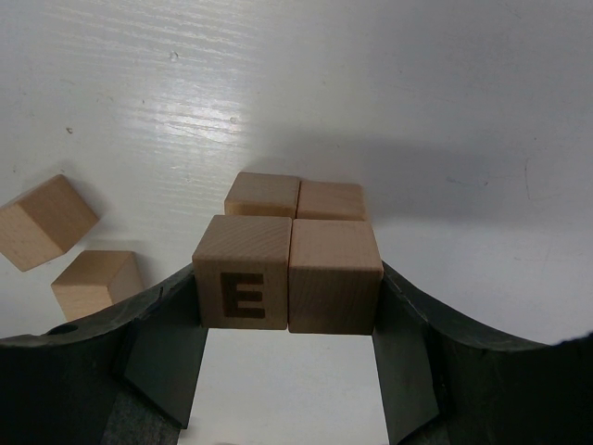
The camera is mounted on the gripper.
So how far away from us is pixel 268,222 in this picture? A rough figure will do.
14 cm
Find which of pixel 484,224 and pixel 107,65 lies farther from the camera.
pixel 484,224
Tell me the distance between pixel 386,252 and pixel 484,224. A rough figure will do.
5 cm
Distance of pixel 471,320 from the lens? A rough figure will do.
9 cm
depth check: pixel 391,150 beyond pixel 386,252? True or false?
false
